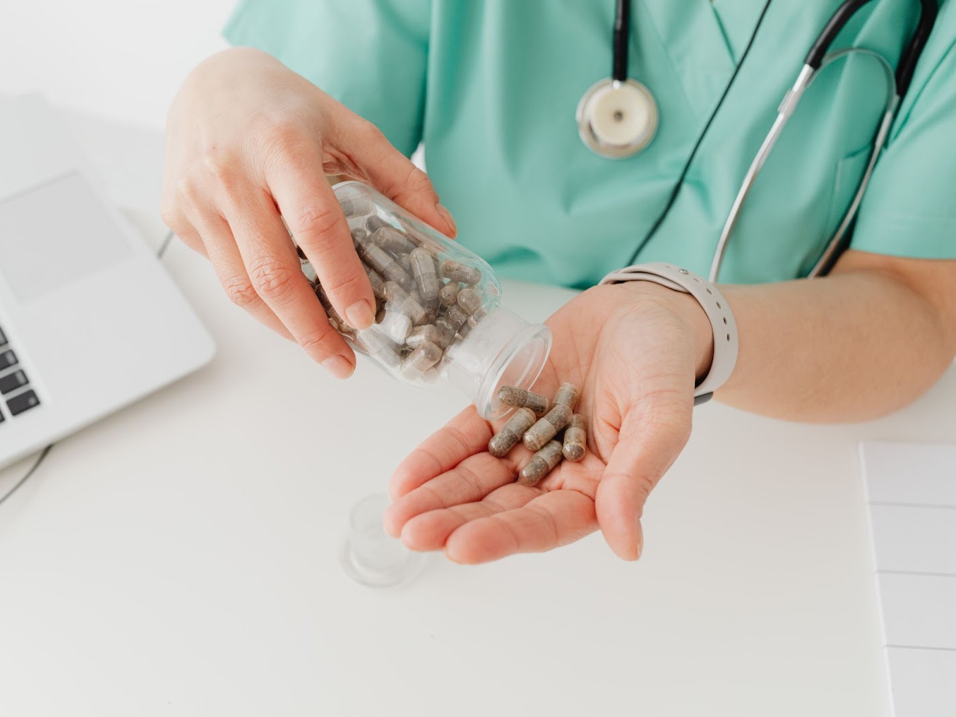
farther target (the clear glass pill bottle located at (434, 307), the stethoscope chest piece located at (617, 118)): the stethoscope chest piece
